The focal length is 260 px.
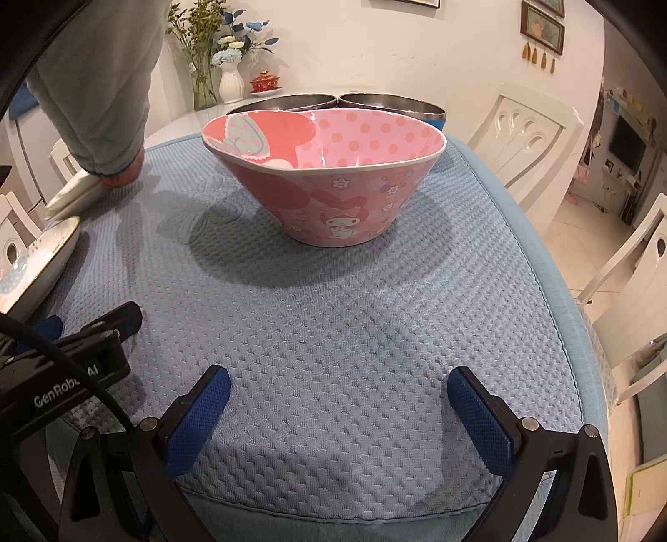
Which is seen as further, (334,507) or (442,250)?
(442,250)

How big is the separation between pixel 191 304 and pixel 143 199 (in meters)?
0.198

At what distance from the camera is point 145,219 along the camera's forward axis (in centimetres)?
19.1

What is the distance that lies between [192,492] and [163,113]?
1.043 m

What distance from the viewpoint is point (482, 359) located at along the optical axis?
4.33 inches

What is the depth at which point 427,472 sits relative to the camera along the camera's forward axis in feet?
0.264

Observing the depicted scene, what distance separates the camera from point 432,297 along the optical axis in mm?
133

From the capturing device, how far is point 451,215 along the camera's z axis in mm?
180

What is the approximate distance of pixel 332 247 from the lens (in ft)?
0.508

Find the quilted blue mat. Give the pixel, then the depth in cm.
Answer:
(334, 325), 12.3 cm

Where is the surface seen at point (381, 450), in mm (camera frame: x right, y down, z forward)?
(18, 61, 88)

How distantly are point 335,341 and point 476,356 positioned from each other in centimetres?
7.1

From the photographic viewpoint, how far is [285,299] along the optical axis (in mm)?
133

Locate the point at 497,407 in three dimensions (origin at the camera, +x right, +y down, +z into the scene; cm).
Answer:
(5.5, 3.8, 6.9)

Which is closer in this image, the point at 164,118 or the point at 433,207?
the point at 433,207

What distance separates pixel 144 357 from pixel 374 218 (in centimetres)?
14.5

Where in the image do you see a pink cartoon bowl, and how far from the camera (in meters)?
(329, 175), 0.085 meters

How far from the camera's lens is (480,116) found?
57.3 centimetres

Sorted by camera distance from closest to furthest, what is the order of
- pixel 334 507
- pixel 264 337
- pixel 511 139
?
pixel 334 507 → pixel 264 337 → pixel 511 139
